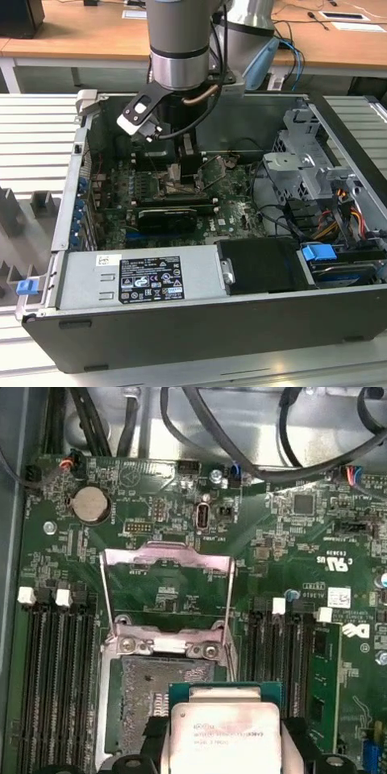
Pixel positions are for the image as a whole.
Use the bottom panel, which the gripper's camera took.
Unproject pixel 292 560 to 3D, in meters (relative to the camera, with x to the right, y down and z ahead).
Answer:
(0.057, -0.011, 0.224)

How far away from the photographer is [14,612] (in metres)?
0.226

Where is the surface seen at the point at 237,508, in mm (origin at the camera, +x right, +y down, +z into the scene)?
(25, -42, 227)

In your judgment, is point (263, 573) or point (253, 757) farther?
point (263, 573)

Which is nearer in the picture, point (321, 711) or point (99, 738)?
point (321, 711)

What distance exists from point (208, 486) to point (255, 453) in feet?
0.134

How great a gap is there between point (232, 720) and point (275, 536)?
112 millimetres

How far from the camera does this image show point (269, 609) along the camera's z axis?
206mm

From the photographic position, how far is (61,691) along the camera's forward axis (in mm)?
221

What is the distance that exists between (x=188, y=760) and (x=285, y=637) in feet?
0.303

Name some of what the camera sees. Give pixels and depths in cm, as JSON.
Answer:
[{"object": "cpu cover", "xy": [168, 558], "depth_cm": 22.4}]

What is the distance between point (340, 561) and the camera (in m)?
0.223

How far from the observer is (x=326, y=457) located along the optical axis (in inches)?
9.46

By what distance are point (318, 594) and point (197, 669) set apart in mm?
80

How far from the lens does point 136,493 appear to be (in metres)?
0.229

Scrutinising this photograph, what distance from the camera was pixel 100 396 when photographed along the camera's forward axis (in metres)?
0.251

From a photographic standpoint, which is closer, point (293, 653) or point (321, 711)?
point (321, 711)

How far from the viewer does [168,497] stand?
22.9 centimetres
